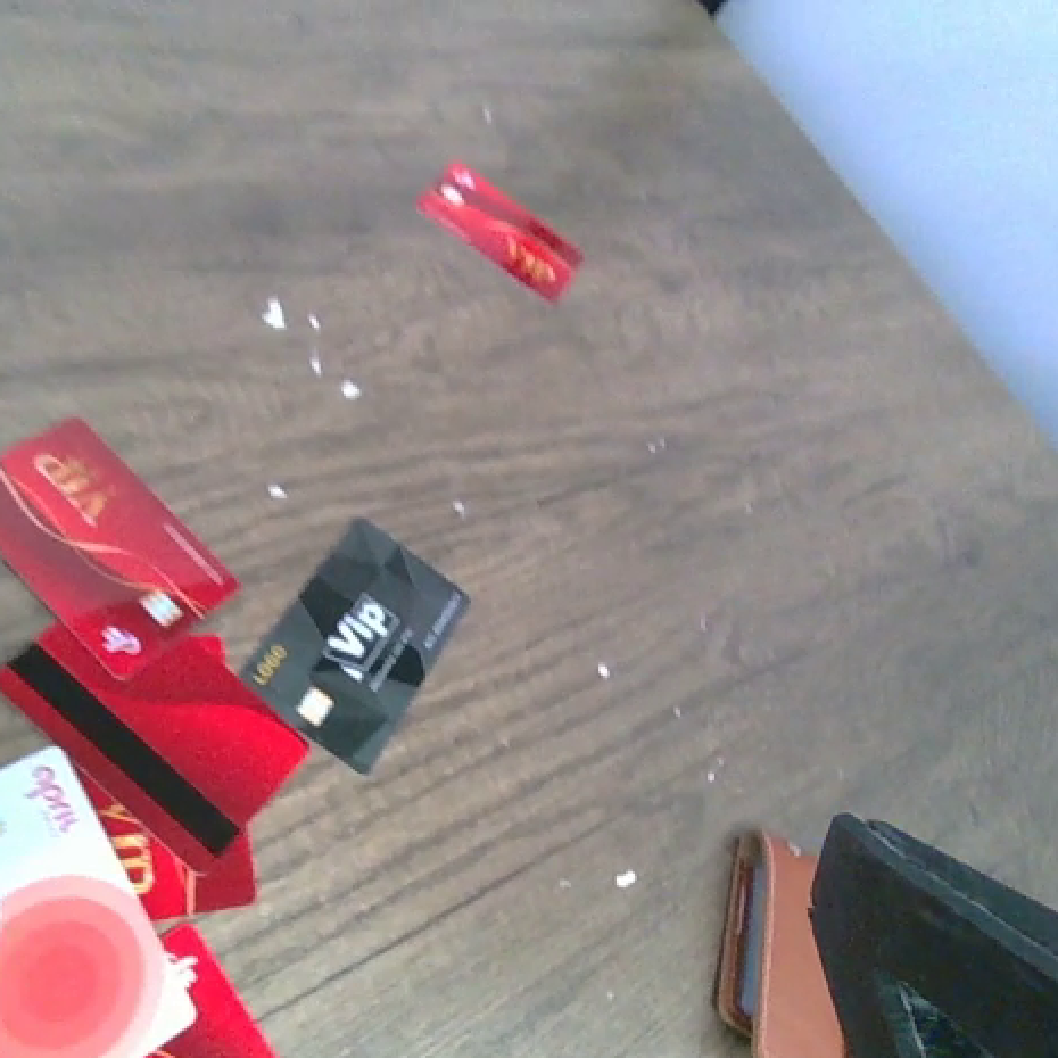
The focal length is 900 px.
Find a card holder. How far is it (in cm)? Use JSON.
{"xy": [777, 1002], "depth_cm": 29.4}
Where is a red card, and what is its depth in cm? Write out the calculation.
Location: (62, 510)
Endpoints: (9, 450), (181, 635)
Apparent span = √((181 - 9)² + (635 - 450)²) = 253 px
Real span ≈ 8.5 cm
Distance from the camera = focal length × real span / apparent span = 900 × 8.5 / 253 = 30.2 cm
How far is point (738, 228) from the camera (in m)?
0.56
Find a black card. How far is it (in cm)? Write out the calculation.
Location: (340, 665)
Endpoints: (296, 599), (418, 687)
Apparent span = √((418 - 296)² + (687 - 599)²) = 150 px
Real span ≈ 5.3 cm
Distance from the camera = focal length × real span / apparent span = 900 × 5.3 / 150 = 31.8 cm
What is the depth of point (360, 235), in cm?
41.5
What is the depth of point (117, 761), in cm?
26.4
